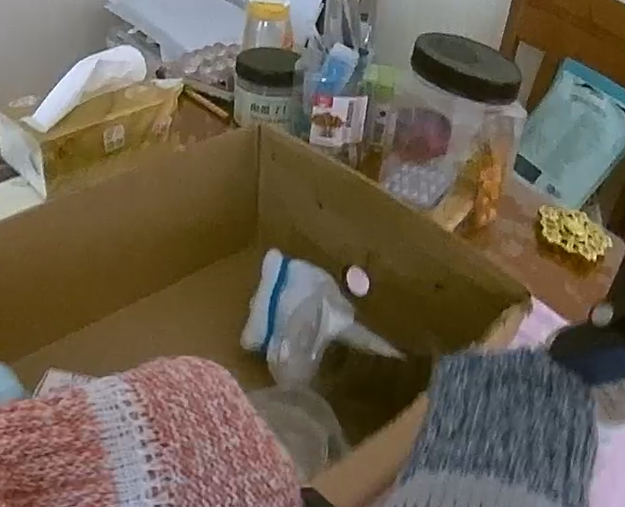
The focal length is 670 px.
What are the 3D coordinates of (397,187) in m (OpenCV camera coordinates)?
(0.070, -0.053, 0.537)

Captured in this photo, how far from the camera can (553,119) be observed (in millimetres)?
1037

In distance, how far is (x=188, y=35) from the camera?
1134 mm

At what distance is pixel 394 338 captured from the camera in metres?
0.417

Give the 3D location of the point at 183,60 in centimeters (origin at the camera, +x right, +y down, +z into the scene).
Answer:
(-14.0, -22.5, 74.1)

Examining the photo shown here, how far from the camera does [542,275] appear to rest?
0.524m

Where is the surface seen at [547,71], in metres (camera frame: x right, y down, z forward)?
(0.420, -0.320, 1.088)

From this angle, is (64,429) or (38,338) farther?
(38,338)

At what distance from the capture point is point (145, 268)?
41.3 cm

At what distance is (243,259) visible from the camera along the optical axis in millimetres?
471

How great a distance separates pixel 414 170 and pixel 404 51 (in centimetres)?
89.9

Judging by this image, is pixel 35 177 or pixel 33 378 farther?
pixel 35 177

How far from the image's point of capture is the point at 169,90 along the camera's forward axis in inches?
20.65

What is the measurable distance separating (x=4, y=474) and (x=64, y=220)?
0.871 feet

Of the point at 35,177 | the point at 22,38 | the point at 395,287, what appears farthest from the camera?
the point at 22,38

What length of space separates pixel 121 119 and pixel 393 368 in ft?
0.930

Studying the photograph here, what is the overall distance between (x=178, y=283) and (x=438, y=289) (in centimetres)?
17.4

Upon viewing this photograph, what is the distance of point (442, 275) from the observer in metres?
0.373

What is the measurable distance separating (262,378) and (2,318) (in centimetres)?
15.5

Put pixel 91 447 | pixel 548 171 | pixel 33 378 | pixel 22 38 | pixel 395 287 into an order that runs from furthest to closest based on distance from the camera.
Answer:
1. pixel 22 38
2. pixel 548 171
3. pixel 395 287
4. pixel 33 378
5. pixel 91 447

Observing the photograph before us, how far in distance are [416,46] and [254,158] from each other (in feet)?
0.527

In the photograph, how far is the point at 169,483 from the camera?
0.345 ft

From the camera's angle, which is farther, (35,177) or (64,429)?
(35,177)
